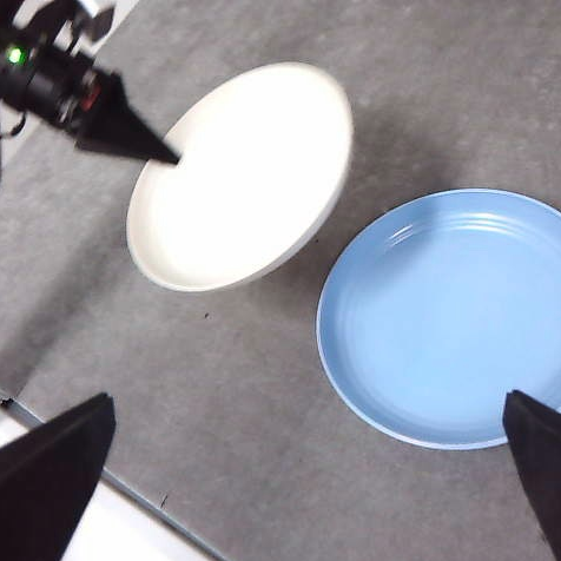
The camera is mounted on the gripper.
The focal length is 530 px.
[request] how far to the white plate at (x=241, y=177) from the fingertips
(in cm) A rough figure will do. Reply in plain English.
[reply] Right now, the white plate at (x=241, y=177) is 31 centimetres from the gripper tips.
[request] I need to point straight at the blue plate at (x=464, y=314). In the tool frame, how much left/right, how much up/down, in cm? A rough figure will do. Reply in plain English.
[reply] In gripper coordinates, pointing the fingers straight at the blue plate at (x=464, y=314) calls for a shift of 11 centimetres right and 9 centimetres down.
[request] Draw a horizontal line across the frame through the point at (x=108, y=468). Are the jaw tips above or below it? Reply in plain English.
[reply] The jaw tips appear above the point at (x=108, y=468) in the frame.
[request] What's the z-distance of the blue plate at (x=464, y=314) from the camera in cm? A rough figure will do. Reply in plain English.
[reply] Looking through the camera, the blue plate at (x=464, y=314) is about 38 centimetres away.
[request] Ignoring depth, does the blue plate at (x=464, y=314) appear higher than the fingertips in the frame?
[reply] Yes.
